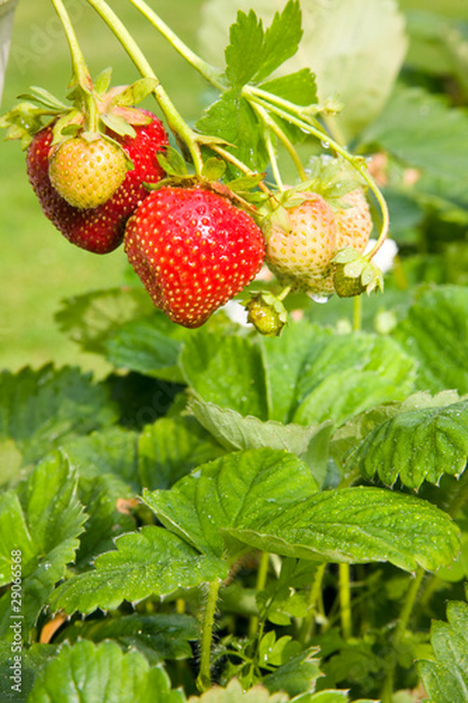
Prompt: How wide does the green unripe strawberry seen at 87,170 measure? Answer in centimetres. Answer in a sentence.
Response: I'd put it at 2.0 centimetres.

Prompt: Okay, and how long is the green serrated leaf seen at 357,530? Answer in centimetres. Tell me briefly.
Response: Roughly 5.7 centimetres at its longest.

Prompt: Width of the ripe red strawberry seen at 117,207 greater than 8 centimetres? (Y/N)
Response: N

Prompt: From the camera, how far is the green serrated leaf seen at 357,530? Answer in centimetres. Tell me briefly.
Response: 29.6 centimetres, roughly.

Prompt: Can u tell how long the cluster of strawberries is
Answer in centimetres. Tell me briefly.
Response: Around 9.3 centimetres, longest side.

